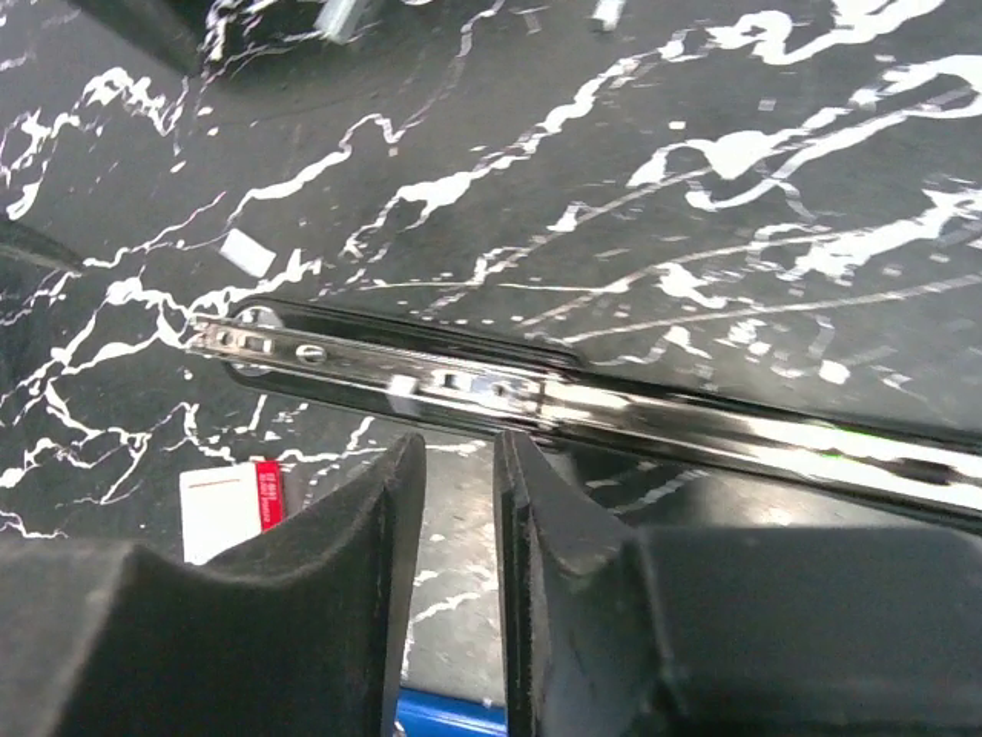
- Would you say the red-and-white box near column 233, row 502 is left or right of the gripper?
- left
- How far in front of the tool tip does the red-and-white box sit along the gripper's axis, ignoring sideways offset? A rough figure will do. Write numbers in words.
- three centimetres
